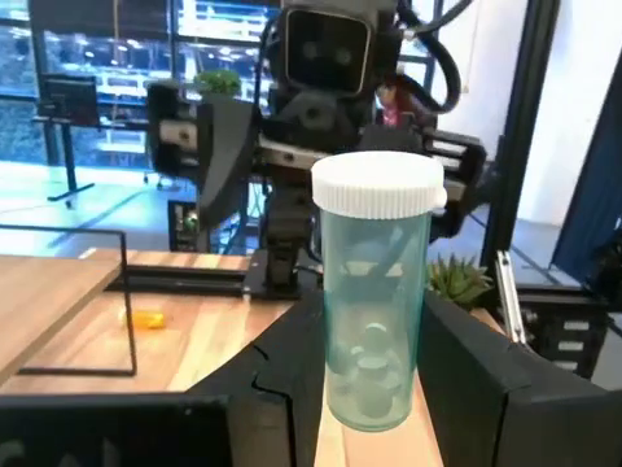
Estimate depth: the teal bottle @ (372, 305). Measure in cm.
9.1 cm or so.
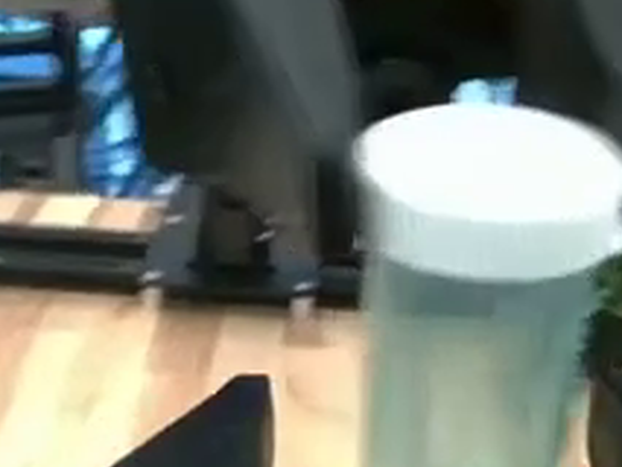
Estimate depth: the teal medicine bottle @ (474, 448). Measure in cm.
9.0 cm or so.
